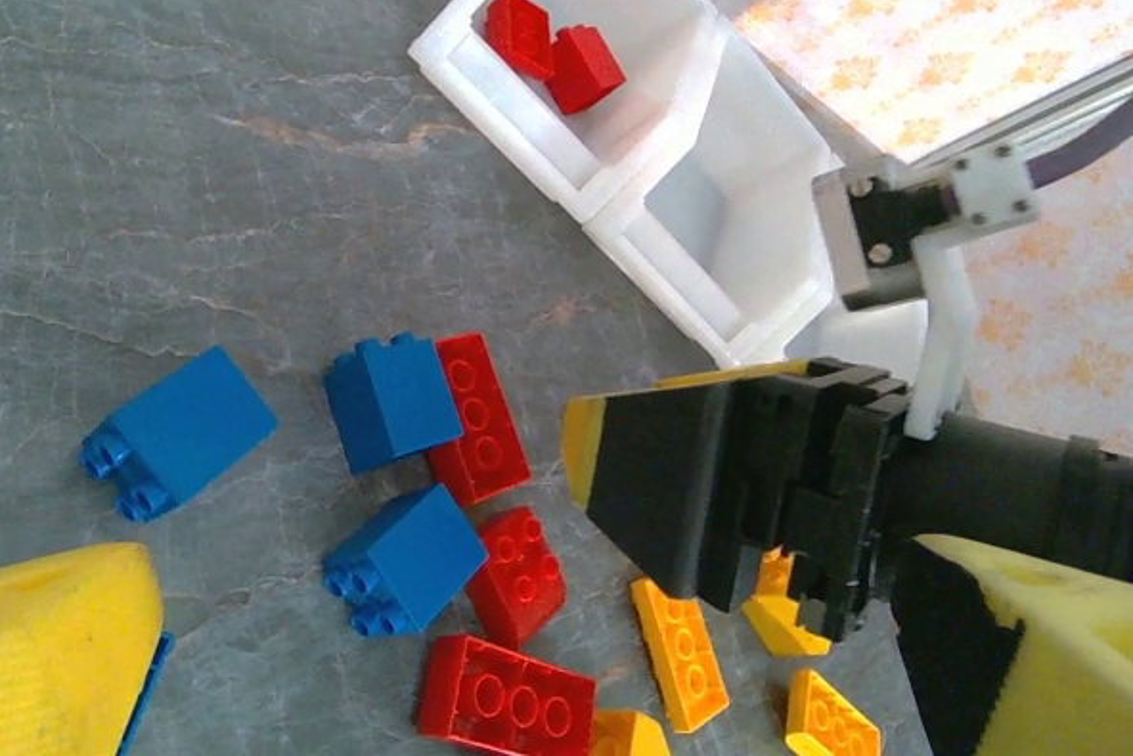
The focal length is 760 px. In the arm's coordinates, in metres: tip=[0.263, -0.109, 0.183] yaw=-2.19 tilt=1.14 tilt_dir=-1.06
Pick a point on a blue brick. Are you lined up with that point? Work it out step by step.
Blue brick: pixel (173, 439)
Going straight down, the gripper lands at: (110, 657)
Error right in the image ≈ -0.006 m (measured parallel to the ground, though from here the point appears right of the landing spot)
Error up in the image ≈ 0.053 m
Image right, in the arm's axes = (cos(yaw), sin(yaw)) = (cos(-2.19), sin(-2.19)) = (-0.580, -0.814)
Image up, in the arm's axes = (-sin(yaw), cos(yaw)) = (0.814, -0.580)
Move = error right × image right + error up × image up = -0.006 × (-0.580, -0.814) + 0.053 × (0.814, -0.580) = (0.047, -0.026) m
New position = tip + move = (0.263, -0.109) + (0.047, -0.026) = (0.310, -0.135) m
Length of the move = √(0.047² + (-0.026)²) = 0.054 m
Lined up (within 0.02 m)? 0.054 ≥ 0.02, so no
